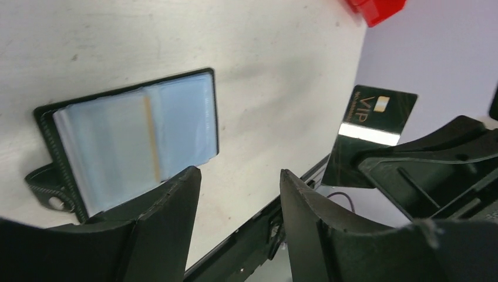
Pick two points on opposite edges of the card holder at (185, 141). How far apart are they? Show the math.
Real size ≈ 16.2 cm
Opposite edges: (34, 170), (217, 127)
Size in the image = √((217 − 34)² + (170 − 127)²) = 188 px
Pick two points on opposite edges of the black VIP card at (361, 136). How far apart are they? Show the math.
Real size ≈ 4.1 cm
Opposite edges: (339, 128), (388, 146)
Size in the image = √((388 − 339)² + (146 − 128)²) = 52 px
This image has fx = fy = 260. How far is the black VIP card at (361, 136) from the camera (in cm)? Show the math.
Depth = focal length × real size / size in the image = 260 × 4.1 / 52 = 20.5 cm
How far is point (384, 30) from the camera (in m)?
0.602
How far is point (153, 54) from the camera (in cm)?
21.4
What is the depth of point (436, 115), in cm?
59.1
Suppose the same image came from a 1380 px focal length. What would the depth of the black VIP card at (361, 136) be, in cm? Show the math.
Depth = focal length × real size / size in the image = 1380 × 4.1 / 52 = 108.8 cm
